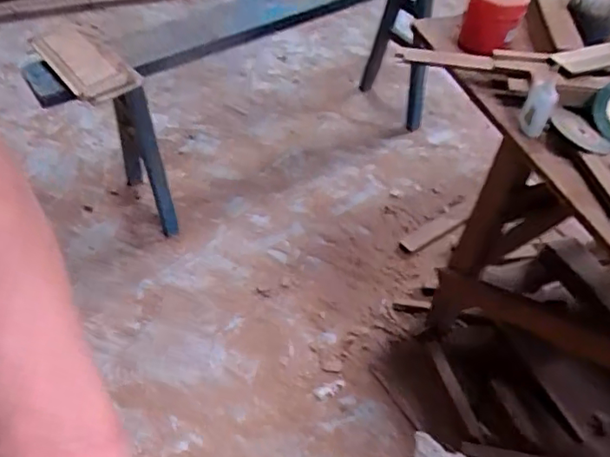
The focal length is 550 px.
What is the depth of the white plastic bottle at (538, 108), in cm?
85.1
